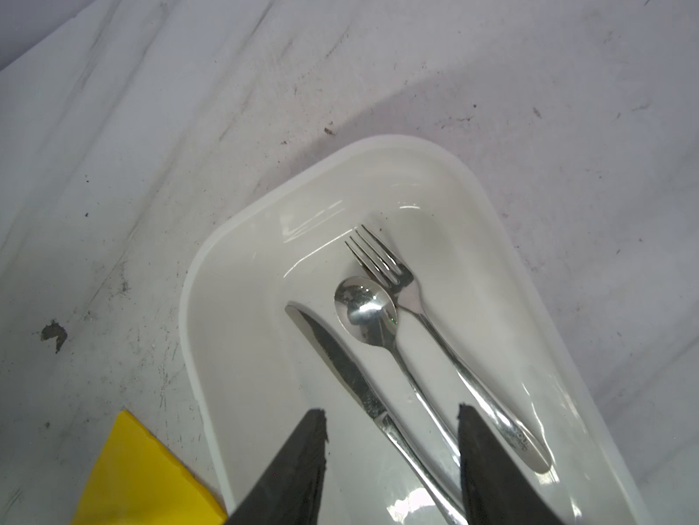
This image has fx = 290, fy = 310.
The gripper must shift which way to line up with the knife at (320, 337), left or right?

Left

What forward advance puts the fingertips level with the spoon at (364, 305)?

About 8.8 cm

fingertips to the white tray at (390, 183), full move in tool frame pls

0.5 cm to the right, then 3.9 cm up, then 13.5 cm forward

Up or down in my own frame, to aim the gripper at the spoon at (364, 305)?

Down

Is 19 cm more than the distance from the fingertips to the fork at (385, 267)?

Yes

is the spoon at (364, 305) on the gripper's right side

No

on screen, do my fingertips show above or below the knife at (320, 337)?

Below

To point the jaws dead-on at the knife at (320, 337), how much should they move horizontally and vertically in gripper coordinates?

4.3 cm to the left, then 5.0 cm down

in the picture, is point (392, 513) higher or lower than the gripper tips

Lower

